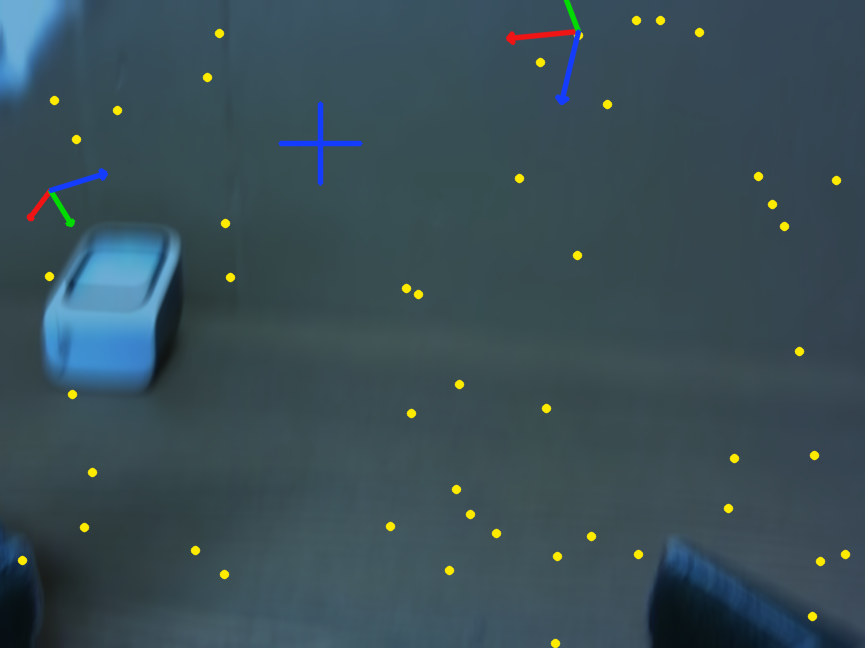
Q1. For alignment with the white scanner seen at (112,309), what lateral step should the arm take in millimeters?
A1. 179 to the left

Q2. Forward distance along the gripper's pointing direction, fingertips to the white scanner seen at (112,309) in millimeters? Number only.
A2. 386

